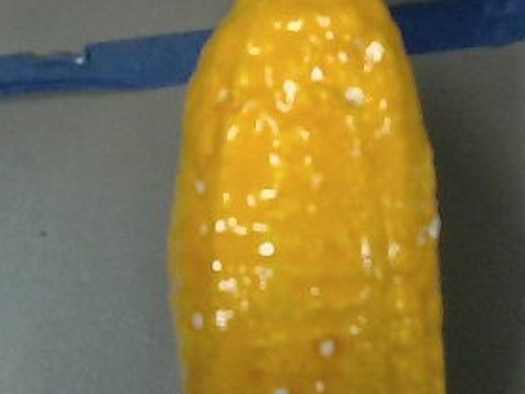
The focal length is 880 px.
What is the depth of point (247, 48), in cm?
13.2
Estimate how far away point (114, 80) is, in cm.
16.8
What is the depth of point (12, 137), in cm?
16.9
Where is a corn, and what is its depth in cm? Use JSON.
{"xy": [311, 285], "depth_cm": 12.7}
